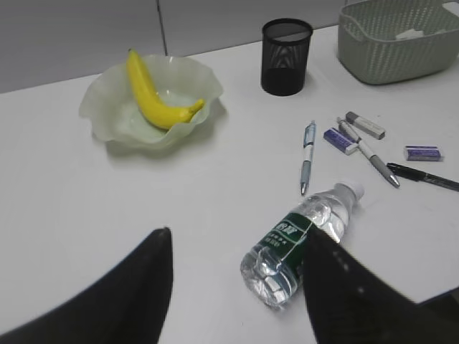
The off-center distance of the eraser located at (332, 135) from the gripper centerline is 0.146 metres right.
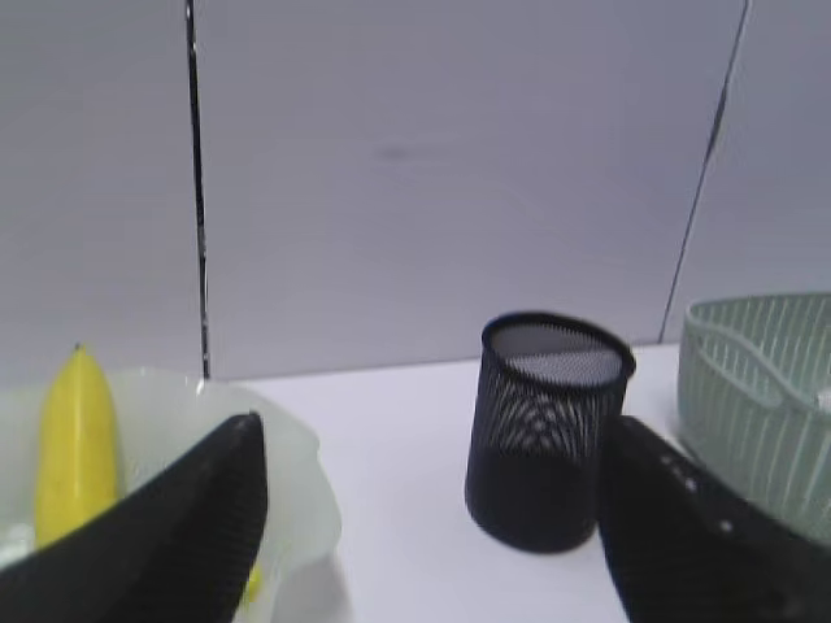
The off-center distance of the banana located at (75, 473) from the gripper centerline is 0.163 metres left.
